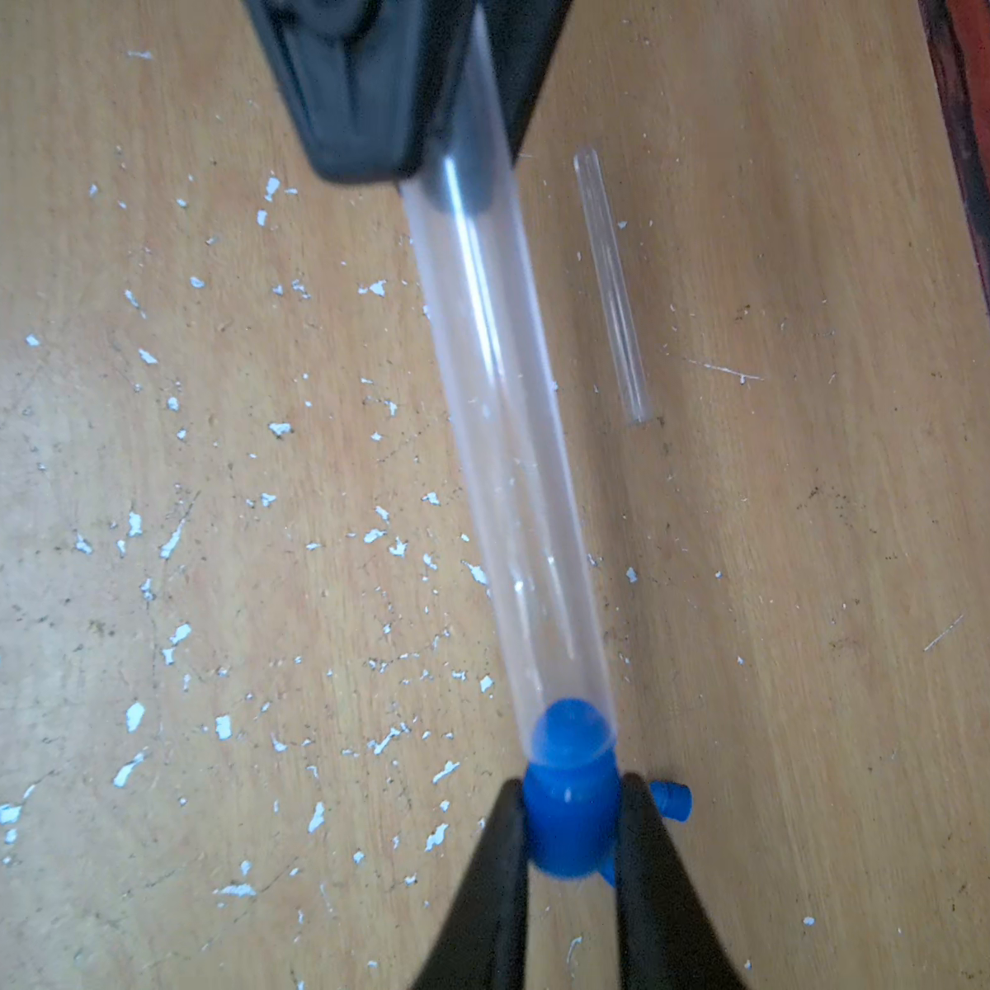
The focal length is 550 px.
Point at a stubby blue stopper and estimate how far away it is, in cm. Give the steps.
Location: (569, 837)
Opposite edges: (523, 786), (619, 791)
Size in the image = sqrt((619 - 523)^2 + (791 - 786)^2) = 96 px
True size ≈ 1.5 cm
Distance from the camera = focal length * true size / size in the image = 550 * 1.5 / 96 = 8.6 cm
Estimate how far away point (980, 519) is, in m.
0.424
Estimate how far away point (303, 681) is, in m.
0.227
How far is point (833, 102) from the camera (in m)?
0.434
